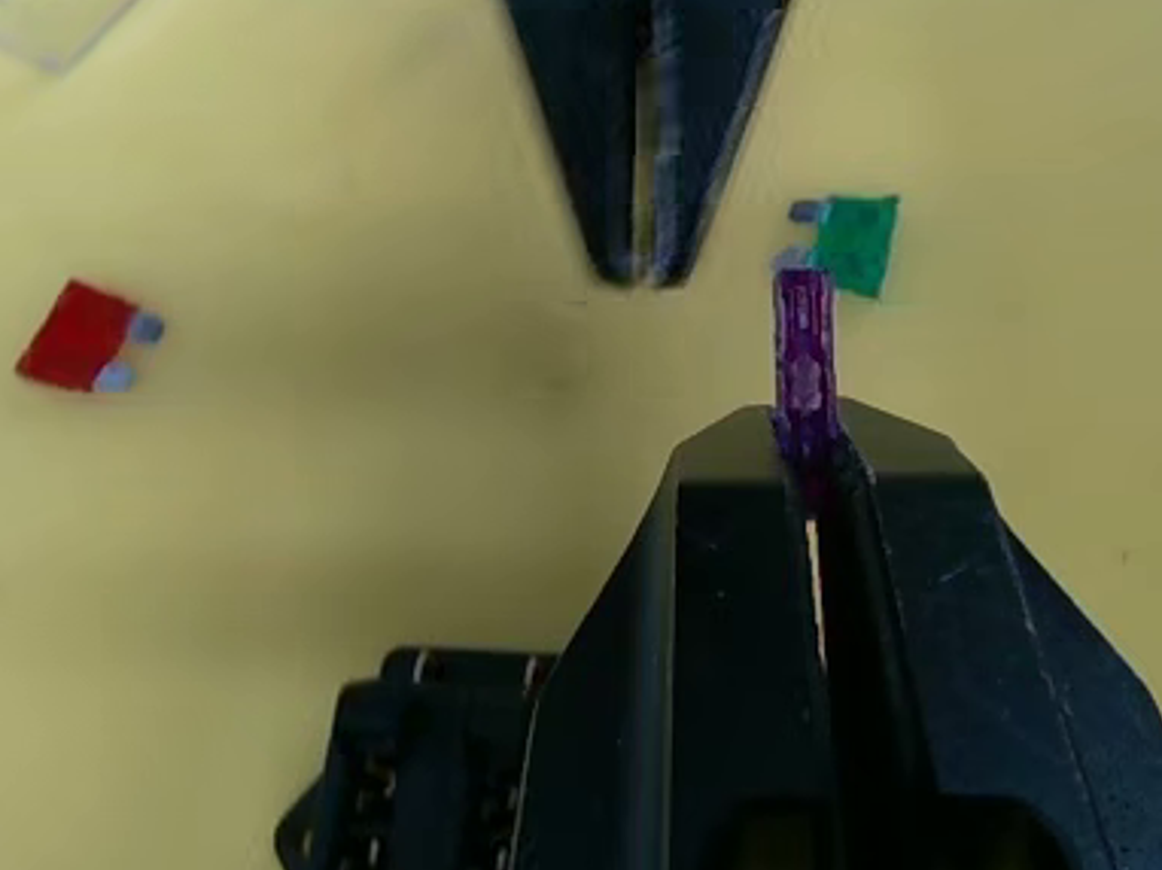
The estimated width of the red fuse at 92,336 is 19 mm.
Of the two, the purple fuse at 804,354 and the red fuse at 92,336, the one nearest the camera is the purple fuse.
